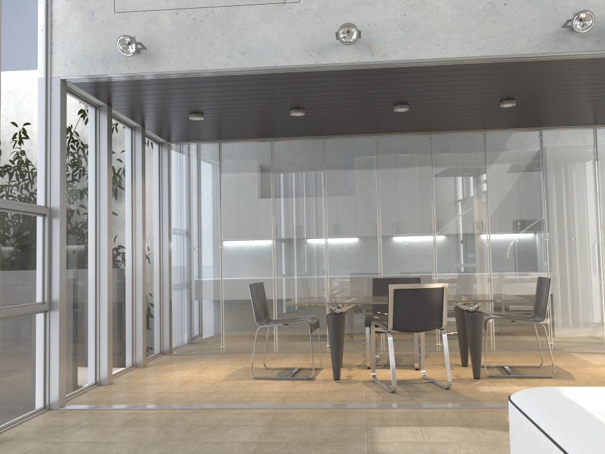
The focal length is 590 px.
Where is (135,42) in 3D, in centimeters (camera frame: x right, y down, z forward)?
(-132, -145, 466)

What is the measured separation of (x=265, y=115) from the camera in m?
6.29

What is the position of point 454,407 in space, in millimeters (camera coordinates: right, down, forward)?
(1146, 1362, 4437)

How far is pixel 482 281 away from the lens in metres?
7.17

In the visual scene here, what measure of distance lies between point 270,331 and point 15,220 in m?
3.71

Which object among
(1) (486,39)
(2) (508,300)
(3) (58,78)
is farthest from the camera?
(2) (508,300)

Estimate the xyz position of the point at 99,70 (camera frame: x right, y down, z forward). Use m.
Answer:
(-1.66, -1.28, 4.85)

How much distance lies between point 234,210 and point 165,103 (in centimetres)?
205

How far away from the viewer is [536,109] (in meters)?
6.25

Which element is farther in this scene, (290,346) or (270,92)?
(290,346)

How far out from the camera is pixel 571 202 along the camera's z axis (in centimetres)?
710

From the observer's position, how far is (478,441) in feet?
11.9

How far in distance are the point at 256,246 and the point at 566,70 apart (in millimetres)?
4090

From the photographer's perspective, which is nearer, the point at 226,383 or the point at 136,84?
the point at 136,84

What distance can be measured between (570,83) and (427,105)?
53.4 inches

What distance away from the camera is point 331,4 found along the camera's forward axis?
4699 mm

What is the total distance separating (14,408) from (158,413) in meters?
1.02

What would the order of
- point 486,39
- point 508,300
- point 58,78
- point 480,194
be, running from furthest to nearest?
point 480,194, point 508,300, point 58,78, point 486,39

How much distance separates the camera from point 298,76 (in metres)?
4.98

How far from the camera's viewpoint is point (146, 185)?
7121mm

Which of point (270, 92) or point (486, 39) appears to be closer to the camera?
point (486, 39)

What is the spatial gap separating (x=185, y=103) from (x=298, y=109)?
1143 millimetres

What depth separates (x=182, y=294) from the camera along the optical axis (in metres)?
7.51
